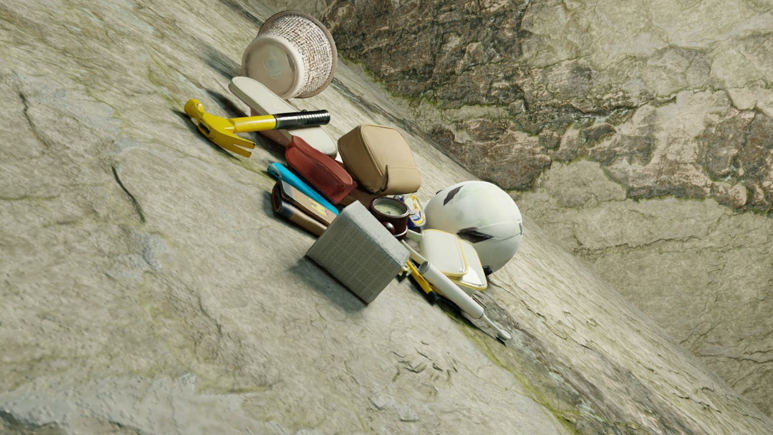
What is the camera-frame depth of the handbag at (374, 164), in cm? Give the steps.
Opposite edges: (341, 158), (413, 159)
Physical size across the view ≈ 14.3 cm
Size in the image = sqrt((413 - 341)^2 + (159 - 158)^2) = 72 px
Focal length ≈ 550 px
Distance = focal length * physical size / size in the image = 550 * 14.3 / 72 = 109.2 cm
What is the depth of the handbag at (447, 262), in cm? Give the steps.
Opposite edges: (407, 232), (487, 283)
Physical size across the view ≈ 17.9 cm
Size in the image = sqrt((487 - 407)^2 + (283 - 232)^2) = 95 px
Distance = focal length * physical size / size in the image = 550 * 17.9 / 95 = 103.6 cm
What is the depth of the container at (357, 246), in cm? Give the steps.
Opposite edges: (328, 225), (392, 280)
Physical size across the view ≈ 12.0 cm
Size in the image = sqrt((392 - 328)^2 + (280 - 225)^2) = 84 px
Distance = focal length * physical size / size in the image = 550 * 12.0 / 84 = 78.6 cm
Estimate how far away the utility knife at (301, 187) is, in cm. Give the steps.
Opposite edges: (269, 164), (338, 210)
Physical size across the view ≈ 14.3 cm
Size in the image = sqrt((338 - 269)^2 + (210 - 164)^2) = 83 px
Distance = focal length * physical size / size in the image = 550 * 14.3 / 83 = 94.8 cm
